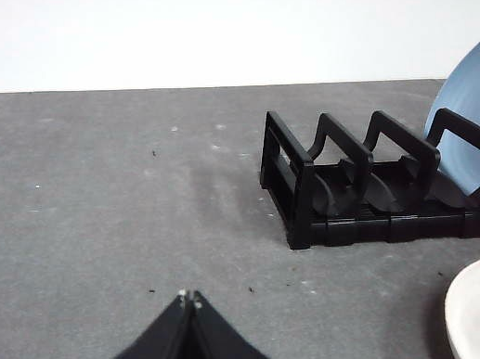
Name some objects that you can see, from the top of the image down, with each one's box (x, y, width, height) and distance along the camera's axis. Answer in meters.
1. blue plate: [425, 44, 55, 151]; 0.431 m
2. black dish rack: [260, 109, 220, 140]; 0.346 m

